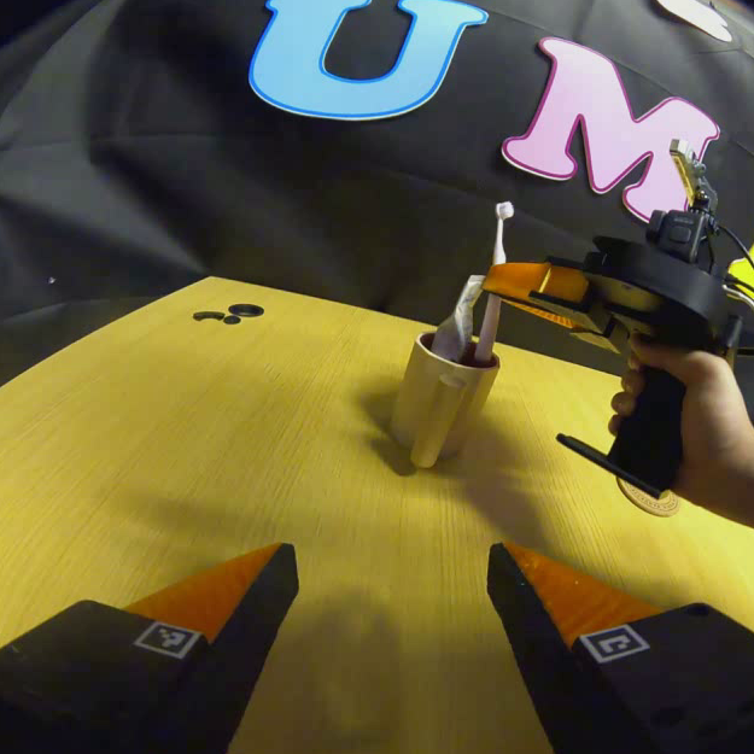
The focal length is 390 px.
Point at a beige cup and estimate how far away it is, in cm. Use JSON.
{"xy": [444, 389], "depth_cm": 25.0}
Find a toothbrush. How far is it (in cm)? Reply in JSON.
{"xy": [481, 356], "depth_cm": 29.7}
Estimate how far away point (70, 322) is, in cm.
51.5
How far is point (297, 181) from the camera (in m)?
0.482
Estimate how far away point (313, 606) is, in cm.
17.7
